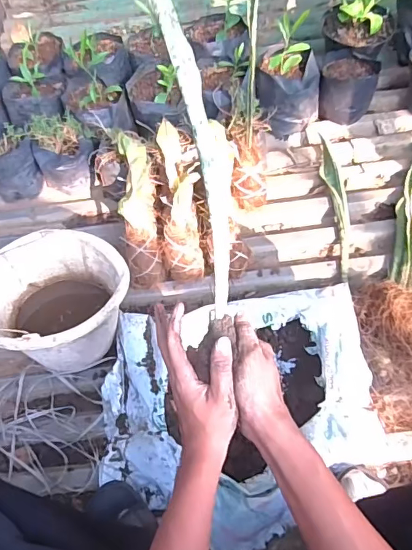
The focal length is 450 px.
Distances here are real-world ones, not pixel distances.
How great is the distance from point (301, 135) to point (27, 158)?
0.641 m

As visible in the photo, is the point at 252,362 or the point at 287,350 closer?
the point at 252,362

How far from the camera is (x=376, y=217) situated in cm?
94.7

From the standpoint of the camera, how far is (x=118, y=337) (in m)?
0.778

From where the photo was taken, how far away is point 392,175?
98.3 cm

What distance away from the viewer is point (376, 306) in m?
0.760

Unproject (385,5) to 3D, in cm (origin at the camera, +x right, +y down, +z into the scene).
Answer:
(44.5, -67.0, 111.3)

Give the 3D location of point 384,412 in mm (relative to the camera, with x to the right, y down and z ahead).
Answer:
(281, 216, 719)

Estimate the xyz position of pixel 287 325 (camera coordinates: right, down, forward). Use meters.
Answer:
(0.142, 0.087, 0.787)

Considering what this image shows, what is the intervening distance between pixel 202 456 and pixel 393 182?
0.773 metres

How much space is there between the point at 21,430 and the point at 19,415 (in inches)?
1.13

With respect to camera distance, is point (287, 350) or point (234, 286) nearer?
point (287, 350)

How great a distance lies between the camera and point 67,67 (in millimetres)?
1052

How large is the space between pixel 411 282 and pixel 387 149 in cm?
38.0

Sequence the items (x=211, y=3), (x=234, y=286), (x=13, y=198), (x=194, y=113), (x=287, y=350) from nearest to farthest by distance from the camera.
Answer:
1. (x=194, y=113)
2. (x=287, y=350)
3. (x=234, y=286)
4. (x=13, y=198)
5. (x=211, y=3)

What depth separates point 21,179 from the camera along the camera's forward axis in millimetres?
972

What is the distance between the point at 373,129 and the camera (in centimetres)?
108.0

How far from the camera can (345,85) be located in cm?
100.4

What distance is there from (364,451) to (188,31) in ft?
3.296

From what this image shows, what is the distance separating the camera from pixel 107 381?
761mm

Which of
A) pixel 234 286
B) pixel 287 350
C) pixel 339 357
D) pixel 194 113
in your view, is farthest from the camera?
pixel 234 286

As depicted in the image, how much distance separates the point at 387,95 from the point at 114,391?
3.146ft
